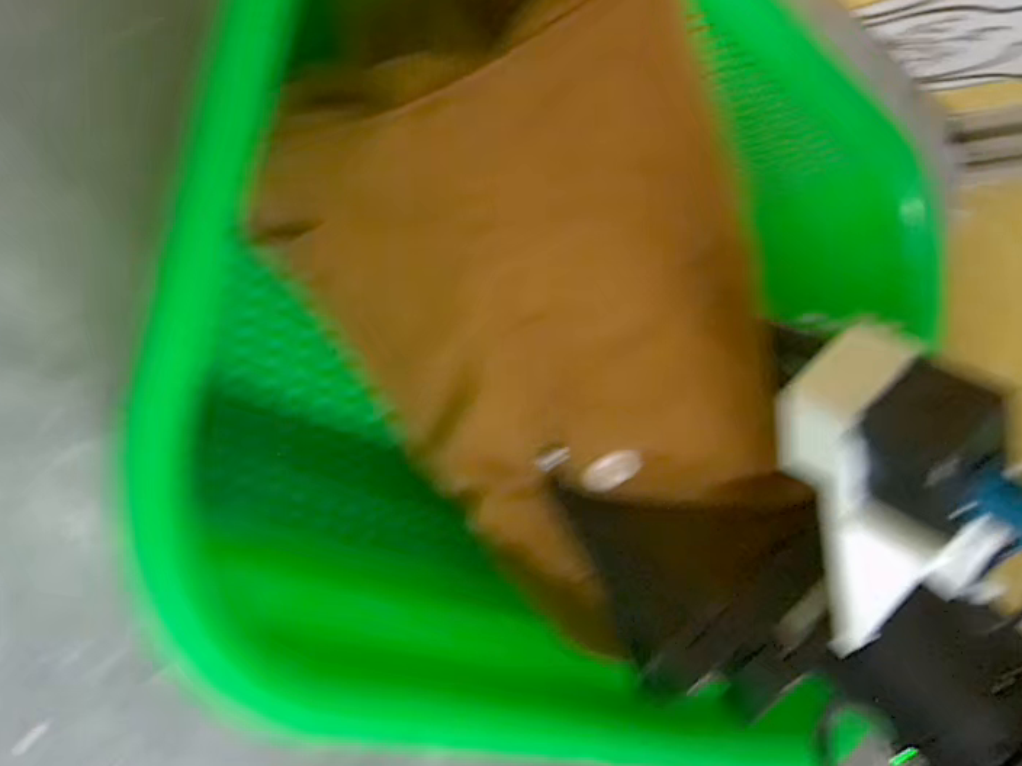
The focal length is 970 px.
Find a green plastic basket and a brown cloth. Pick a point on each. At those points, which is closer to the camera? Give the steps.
Green plastic basket: at (325, 504), depth ≈ 35.8 cm
Brown cloth: at (500, 213), depth ≈ 28.2 cm
Comparison: 28.2 < 35.8
Closer to the camera: brown cloth
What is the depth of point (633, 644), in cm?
28.9
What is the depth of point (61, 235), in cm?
29.6
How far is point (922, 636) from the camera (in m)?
0.265
